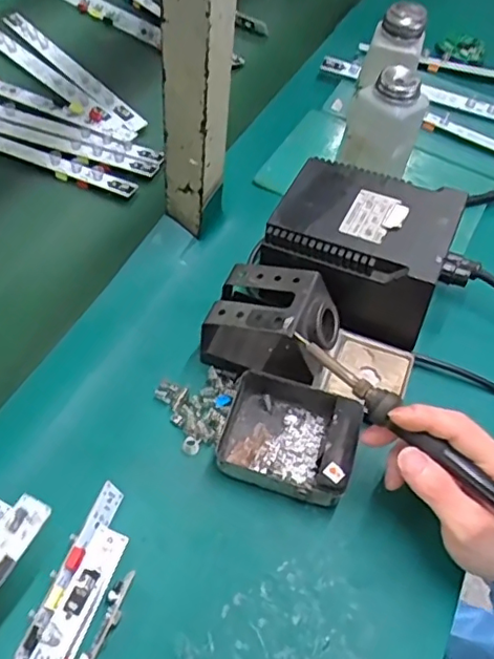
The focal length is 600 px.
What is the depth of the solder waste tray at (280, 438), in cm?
43.4
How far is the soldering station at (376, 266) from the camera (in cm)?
51.0
